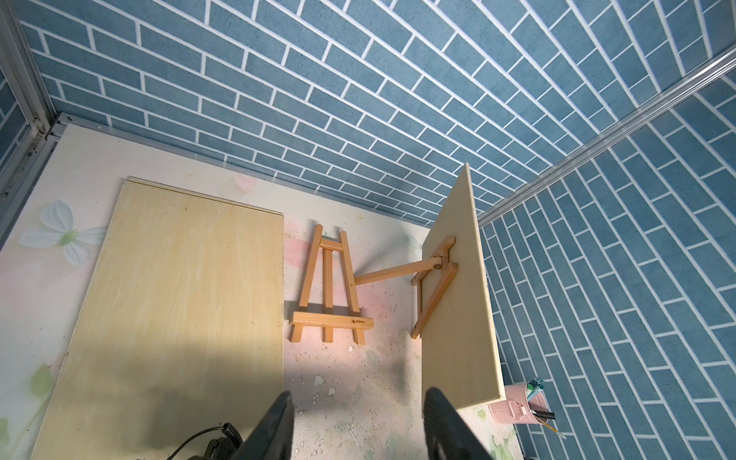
[request] What's the depth to pixel (118,177)? In millimetres, please. Answer in JSON.
[reply] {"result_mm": 487}
[request] What's the depth to pixel (370,304)? In millimetres, please. Answer in JSON.
[reply] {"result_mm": 679}
[request] What's the depth to pixel (361,321)? In millimetres, please. Answer in JSON.
[reply] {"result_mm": 588}
